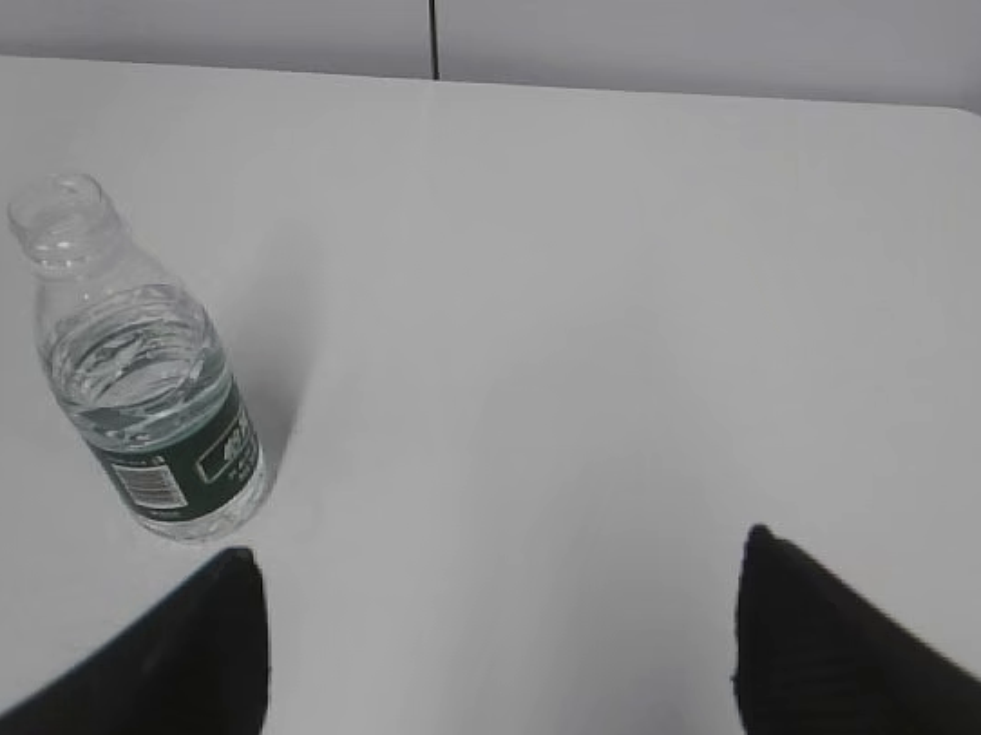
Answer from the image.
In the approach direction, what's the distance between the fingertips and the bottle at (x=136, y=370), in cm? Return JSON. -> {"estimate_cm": 19.2}
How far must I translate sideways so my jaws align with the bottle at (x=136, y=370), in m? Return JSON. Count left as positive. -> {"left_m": 0.125}
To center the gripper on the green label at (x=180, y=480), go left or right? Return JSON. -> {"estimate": "left"}
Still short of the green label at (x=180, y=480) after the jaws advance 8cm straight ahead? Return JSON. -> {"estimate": true}
